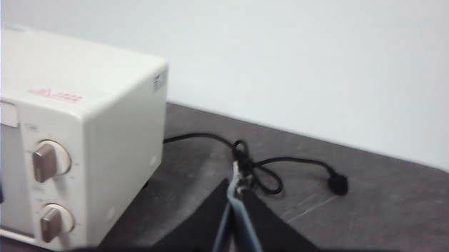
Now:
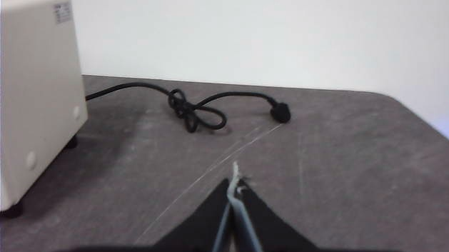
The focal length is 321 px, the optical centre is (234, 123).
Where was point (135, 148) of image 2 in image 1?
[195, 199]
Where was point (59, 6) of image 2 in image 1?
[158, 75]
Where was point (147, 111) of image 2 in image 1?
[211, 155]
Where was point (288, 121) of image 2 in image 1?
[344, 194]
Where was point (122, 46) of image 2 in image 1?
[200, 81]
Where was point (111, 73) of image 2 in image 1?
[186, 102]
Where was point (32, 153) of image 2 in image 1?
[113, 207]
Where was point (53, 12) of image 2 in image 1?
[153, 83]
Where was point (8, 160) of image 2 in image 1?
[95, 220]
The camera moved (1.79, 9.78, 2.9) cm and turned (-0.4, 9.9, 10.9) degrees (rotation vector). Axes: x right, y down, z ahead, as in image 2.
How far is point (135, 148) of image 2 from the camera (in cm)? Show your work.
Same point in image 1: (195, 199)
Lens distortion: small
Without the rotation = (195, 199) rotated by (0.4, -9.9, -10.9) degrees = (153, 211)
Disparity in y = 211 - 148 = 63 px
Pixels from centre = 211 - 123 = 88 px
Depth = (focal length * move down - pixels from centre * move ahead) / disparity = (321 * 9.78 - 88 * 2.9) / 63 = (3139.38 - 255.2) / 63 = 2884.18 / 63 = 45.8 cm
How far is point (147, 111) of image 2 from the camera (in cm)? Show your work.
Same point in image 1: (211, 155)
Lens distortion: small
Without the rotation = (211, 155) rotated by (0.4, -9.9, -10.9) degrees = (161, 163)
Disparity in y = 163 - 111 = 52 px
Pixels from centre = 163 - 123 = 40 px
Depth = (focal length * move down - pixels from centre * move ahead) / disparity = (321 * 9.78 - 40 * 2.9) / 52 = (3139.38 - 116) / 52 = 3023.38 / 52 = 58.1 cm
